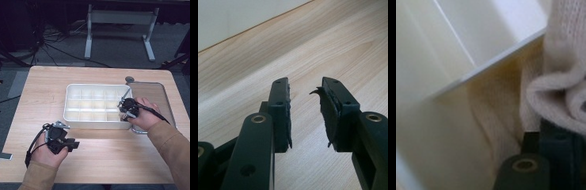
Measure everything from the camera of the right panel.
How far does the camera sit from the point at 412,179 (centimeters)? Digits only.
14.7
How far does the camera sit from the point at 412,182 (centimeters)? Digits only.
14.7
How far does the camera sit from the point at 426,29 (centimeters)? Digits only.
13.8
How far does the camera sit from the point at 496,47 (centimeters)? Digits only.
13.5
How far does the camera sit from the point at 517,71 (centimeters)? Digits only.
13.2
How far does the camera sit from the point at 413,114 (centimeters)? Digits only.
14.4
